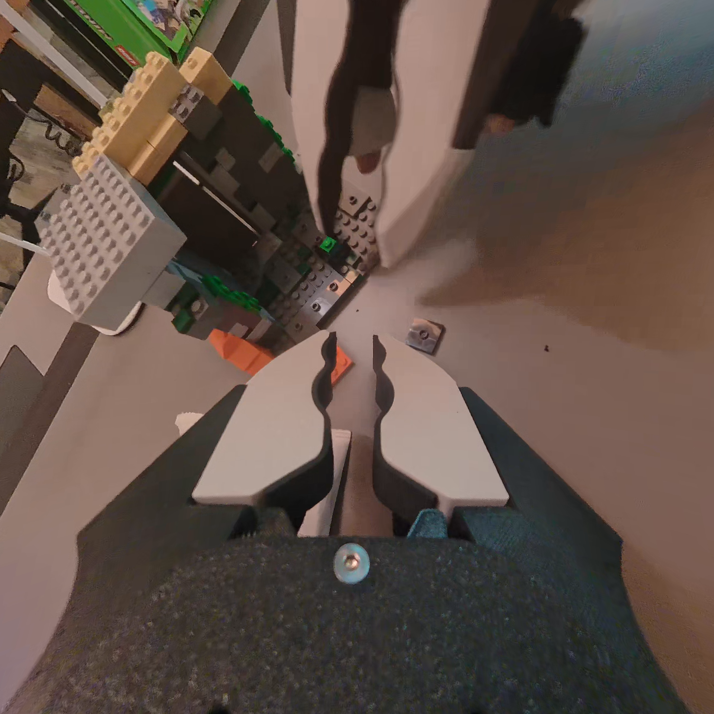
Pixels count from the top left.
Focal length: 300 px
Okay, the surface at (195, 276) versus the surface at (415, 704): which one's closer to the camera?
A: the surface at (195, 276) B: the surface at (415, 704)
B: the surface at (415, 704)
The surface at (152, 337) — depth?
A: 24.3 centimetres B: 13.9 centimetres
A: 24.3 centimetres
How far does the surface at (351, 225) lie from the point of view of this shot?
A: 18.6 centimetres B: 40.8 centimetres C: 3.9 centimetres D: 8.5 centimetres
A: 18.6 centimetres
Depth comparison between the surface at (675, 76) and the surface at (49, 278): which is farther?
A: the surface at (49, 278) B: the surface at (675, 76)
A: the surface at (49, 278)
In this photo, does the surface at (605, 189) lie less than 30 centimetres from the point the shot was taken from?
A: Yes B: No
A: Yes
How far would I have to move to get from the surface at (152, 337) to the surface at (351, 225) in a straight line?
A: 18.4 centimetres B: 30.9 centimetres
A: 18.4 centimetres
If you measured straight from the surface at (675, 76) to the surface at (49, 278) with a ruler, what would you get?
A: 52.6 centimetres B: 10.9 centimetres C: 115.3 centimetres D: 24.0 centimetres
A: 52.6 centimetres
